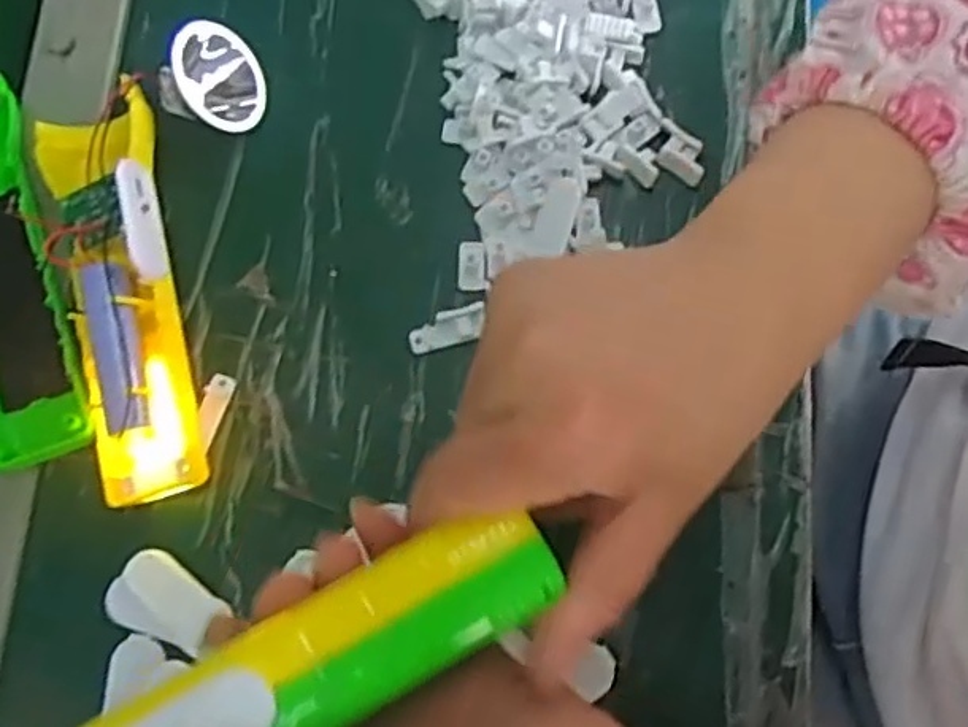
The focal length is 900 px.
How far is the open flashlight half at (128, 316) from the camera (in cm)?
35.1
